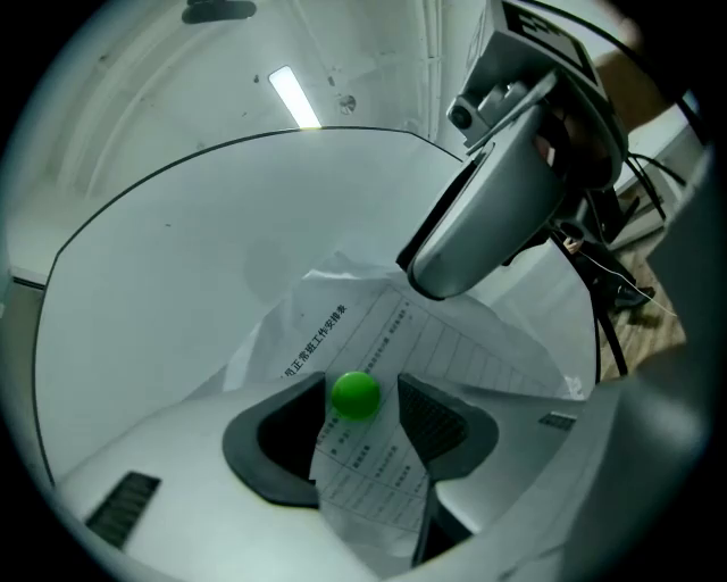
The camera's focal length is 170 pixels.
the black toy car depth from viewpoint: Black toy car not found
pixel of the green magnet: x=356, y=395
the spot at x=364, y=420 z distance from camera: 9.1 cm
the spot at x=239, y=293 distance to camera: 11.1 cm
